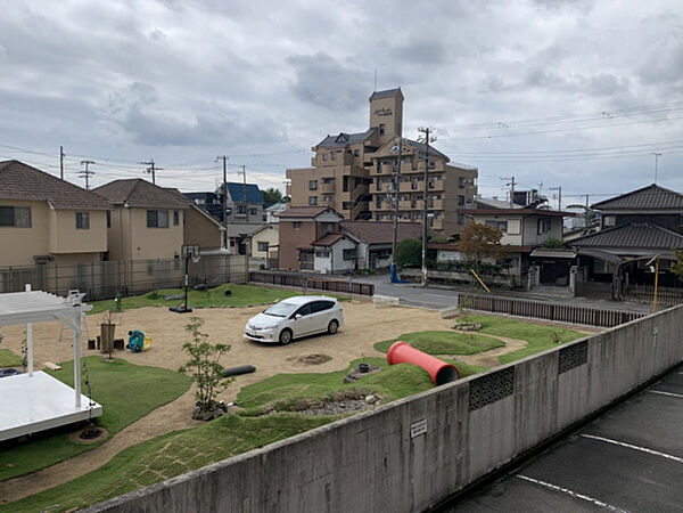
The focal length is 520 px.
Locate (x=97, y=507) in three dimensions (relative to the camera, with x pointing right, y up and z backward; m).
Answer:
(-1.97, -2.03, -4.18)

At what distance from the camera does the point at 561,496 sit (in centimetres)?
773

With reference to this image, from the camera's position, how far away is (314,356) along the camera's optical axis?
1655 centimetres

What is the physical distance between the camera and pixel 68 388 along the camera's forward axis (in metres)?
11.4

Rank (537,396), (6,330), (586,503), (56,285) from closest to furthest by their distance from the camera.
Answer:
(586,503) < (537,396) < (6,330) < (56,285)

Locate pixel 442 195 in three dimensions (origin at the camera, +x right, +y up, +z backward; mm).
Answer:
(11907, 7198, -61219)

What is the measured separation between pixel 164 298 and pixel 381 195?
41133 mm

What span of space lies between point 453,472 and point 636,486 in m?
3.02

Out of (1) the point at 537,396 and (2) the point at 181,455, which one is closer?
(2) the point at 181,455

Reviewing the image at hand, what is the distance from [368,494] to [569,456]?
475 cm

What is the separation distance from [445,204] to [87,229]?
4093 cm

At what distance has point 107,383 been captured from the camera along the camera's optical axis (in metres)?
13.0

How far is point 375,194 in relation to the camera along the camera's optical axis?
2616 inches

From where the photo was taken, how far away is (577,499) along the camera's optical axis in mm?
7621

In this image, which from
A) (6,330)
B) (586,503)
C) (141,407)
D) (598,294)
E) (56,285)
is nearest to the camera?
(586,503)

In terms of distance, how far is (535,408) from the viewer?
9.39 metres

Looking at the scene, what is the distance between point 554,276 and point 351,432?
120ft

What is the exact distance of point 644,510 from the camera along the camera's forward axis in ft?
24.2

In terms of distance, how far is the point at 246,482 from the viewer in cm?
516

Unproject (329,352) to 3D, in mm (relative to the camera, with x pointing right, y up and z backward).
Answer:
(-394, -3174, -17094)

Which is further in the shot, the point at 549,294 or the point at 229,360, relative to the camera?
the point at 549,294

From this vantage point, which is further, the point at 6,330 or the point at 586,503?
the point at 6,330

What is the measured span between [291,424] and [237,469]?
3.37 metres
